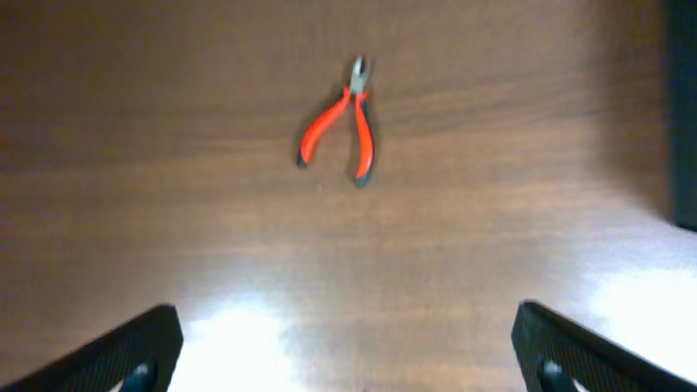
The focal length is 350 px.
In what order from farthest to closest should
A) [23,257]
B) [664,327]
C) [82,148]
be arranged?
[23,257] → [82,148] → [664,327]

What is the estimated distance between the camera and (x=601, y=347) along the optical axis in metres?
0.066

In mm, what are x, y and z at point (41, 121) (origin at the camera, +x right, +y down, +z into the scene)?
(-328, -80, 374)

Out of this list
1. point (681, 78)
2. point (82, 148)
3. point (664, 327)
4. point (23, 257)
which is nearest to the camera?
point (681, 78)

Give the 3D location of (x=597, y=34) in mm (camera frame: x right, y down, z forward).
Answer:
(202, -132, 283)

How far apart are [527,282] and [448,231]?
0.084 m

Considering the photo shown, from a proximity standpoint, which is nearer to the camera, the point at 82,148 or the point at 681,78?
the point at 681,78

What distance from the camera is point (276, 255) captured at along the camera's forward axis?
35.0 centimetres

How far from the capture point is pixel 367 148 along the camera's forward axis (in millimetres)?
311

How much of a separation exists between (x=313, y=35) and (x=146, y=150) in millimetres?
204

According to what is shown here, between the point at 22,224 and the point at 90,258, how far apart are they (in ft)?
0.300

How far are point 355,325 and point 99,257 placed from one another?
28.7cm

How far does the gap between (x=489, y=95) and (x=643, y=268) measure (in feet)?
0.650

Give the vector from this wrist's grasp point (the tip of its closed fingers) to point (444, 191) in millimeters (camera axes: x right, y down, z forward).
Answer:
(87, -39, 222)

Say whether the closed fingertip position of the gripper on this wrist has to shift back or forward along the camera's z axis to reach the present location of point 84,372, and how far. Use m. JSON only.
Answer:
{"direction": "back", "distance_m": 0.033}

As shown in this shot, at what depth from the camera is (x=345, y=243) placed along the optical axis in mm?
337

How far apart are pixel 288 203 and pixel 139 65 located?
0.202 metres

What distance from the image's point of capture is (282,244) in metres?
0.347

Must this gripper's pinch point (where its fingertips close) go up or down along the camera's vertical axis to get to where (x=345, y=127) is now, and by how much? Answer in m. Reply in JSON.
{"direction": "up", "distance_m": 0.096}

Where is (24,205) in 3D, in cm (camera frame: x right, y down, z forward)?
(-36.1, 1.0, 39.0)

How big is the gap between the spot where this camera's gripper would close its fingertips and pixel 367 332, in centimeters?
27.0

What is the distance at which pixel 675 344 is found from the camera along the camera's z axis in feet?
0.992

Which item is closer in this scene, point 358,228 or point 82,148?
point 358,228

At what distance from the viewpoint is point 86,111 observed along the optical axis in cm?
36.4

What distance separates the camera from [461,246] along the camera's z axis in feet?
1.052

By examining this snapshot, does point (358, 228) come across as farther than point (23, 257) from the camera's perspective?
No

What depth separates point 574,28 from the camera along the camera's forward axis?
0.937 ft
